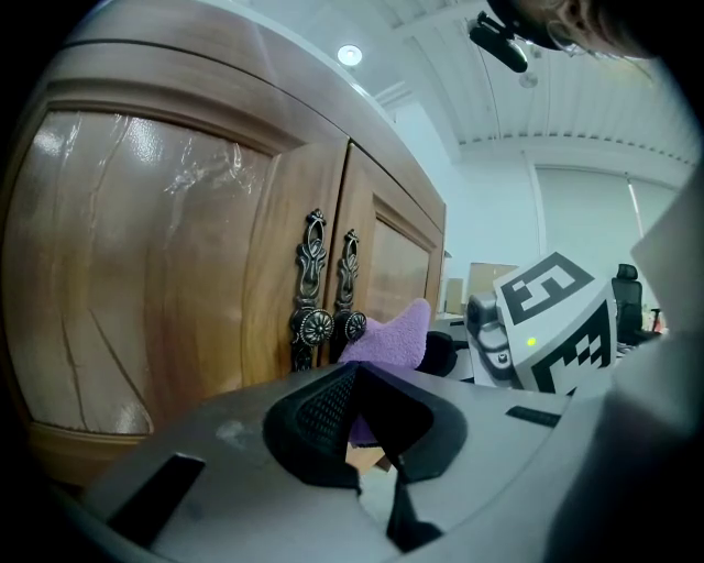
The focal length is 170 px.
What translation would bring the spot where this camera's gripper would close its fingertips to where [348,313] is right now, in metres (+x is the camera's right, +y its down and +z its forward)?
(-0.013, -0.029, 0.012)

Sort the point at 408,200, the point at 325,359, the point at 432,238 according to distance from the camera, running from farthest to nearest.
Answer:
the point at 432,238, the point at 408,200, the point at 325,359

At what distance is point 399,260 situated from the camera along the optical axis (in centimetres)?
20.8

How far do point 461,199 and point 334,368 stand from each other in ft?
8.940

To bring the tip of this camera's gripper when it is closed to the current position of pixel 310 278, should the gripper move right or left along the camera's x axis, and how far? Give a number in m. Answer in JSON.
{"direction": "left", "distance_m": 0.036}

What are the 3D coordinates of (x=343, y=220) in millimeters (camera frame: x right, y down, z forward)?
(-8, -47, 124)

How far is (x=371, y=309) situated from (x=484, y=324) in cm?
10.6

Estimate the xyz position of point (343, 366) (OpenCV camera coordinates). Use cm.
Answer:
(-0.7, 5.4, 9.7)

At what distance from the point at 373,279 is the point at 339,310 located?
59 mm

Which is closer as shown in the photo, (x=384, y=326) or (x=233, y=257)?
(x=233, y=257)

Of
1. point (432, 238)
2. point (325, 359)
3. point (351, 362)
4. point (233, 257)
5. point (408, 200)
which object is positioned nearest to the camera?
point (233, 257)

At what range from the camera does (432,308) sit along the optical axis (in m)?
0.311

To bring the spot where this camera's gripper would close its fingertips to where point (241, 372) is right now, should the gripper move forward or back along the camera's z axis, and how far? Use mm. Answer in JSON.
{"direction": "back", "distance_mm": 27}

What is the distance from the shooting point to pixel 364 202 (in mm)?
139

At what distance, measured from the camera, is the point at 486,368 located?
0.083 metres

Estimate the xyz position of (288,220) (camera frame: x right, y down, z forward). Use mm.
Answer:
(-40, -37, 94)

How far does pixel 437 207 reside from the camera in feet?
0.938

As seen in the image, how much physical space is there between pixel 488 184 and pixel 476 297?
8.944ft

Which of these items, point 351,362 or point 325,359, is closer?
point 351,362

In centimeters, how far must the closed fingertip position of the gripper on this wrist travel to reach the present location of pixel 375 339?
1.4

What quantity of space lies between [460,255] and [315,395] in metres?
2.445

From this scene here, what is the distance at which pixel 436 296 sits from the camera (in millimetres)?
315

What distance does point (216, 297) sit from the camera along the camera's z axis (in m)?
0.074

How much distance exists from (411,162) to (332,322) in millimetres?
240

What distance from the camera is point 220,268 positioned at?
0.075 m

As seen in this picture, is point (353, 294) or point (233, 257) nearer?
point (233, 257)

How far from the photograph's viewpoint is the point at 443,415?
47 millimetres
